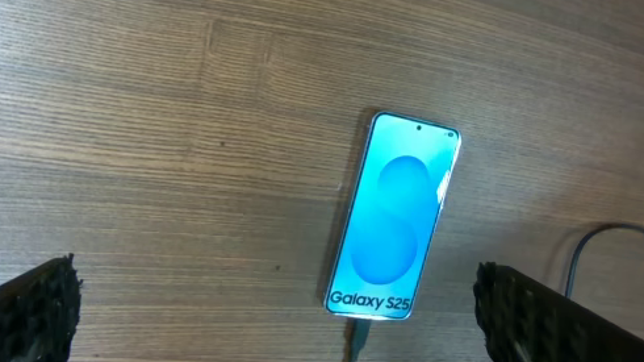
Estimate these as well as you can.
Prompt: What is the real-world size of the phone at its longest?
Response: Around 14.7 cm, longest side.

